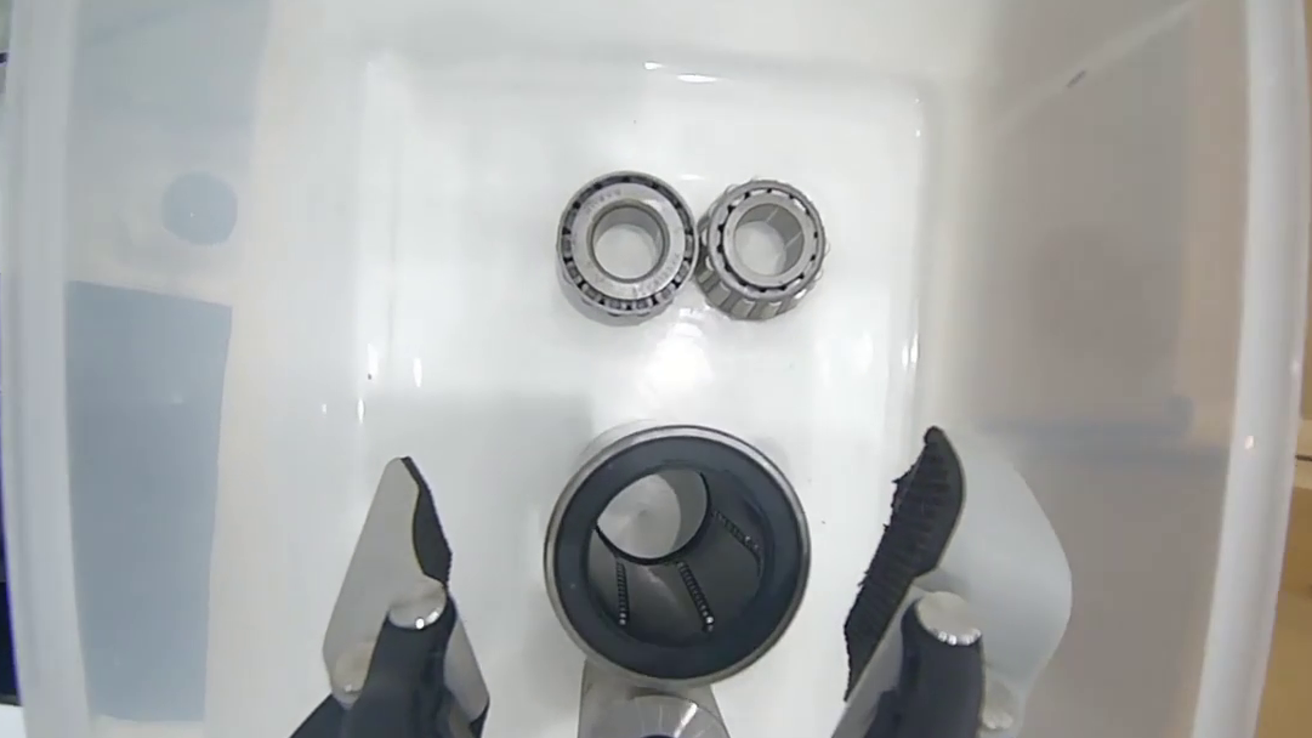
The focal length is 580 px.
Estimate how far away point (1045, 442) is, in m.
0.130
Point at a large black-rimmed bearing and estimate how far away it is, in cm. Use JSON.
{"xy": [749, 588], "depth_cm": 11.9}
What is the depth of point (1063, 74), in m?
0.124
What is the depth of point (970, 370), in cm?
16.0
